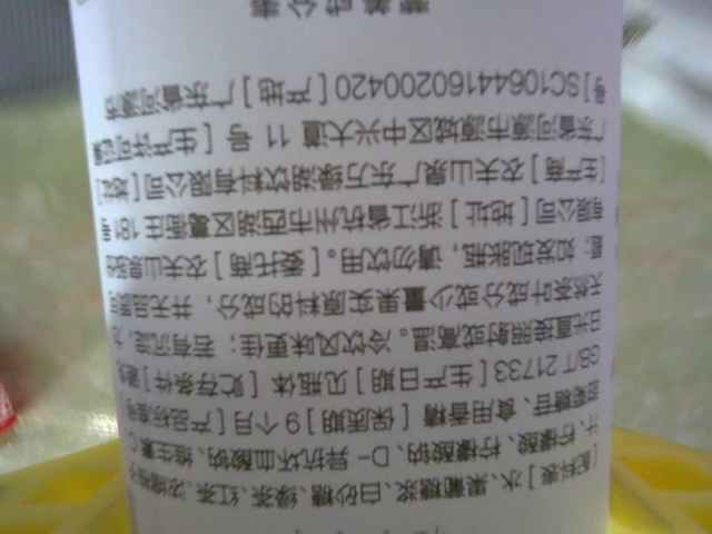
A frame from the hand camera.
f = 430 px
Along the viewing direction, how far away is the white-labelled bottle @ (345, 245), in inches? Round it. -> Looks like 2 in.
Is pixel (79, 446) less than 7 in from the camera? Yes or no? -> no
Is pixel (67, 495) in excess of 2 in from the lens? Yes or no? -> yes
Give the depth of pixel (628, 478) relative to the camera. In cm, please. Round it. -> 6 cm, roughly.
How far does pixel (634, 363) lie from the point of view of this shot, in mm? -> That's 292 mm.
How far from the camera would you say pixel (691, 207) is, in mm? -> Roughly 289 mm.
